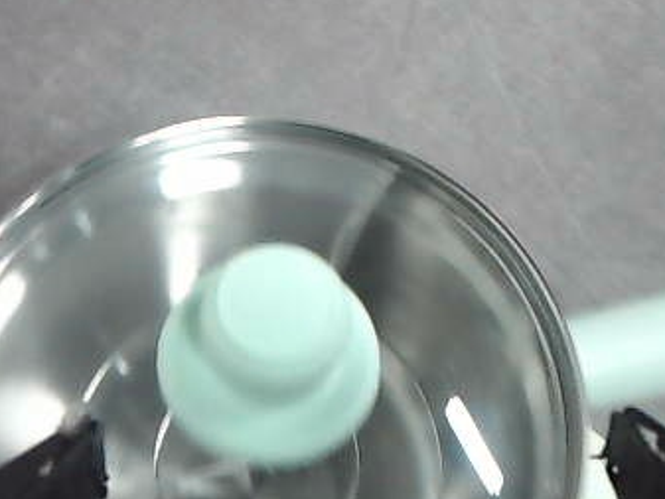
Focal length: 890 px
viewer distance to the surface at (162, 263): 24.2 cm
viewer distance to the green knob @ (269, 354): 18.2 cm
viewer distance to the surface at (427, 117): 44.9 cm
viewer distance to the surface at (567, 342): 23.4 cm
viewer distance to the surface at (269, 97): 44.2 cm
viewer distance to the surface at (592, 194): 43.7 cm
